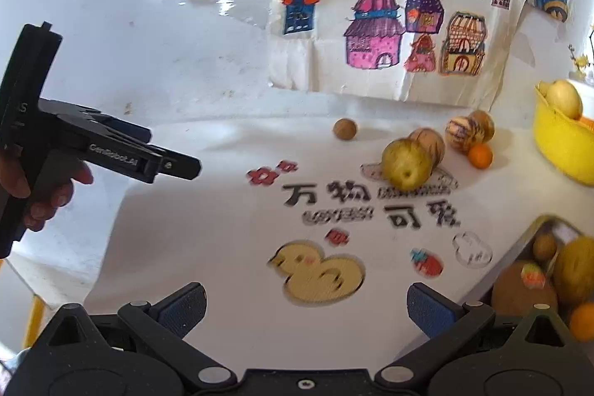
Question: I'd like to know the width of the large yellow pear seen at (405, 159).
[a] 5.1 centimetres [b] 1.4 centimetres [c] 9.8 centimetres [d] 2.6 centimetres
Answer: a

Question: Which one's further back, the brown fruit seen at (521, 287) or the large yellow pear seen at (405, 159)?
[a] the large yellow pear [b] the brown fruit
Answer: a

Question: From where this photo was taken, how far away is the orange seen at (480, 155)?
[a] 7.9 centimetres [b] 3.7 centimetres [c] 34.7 centimetres [d] 16.5 centimetres
Answer: c

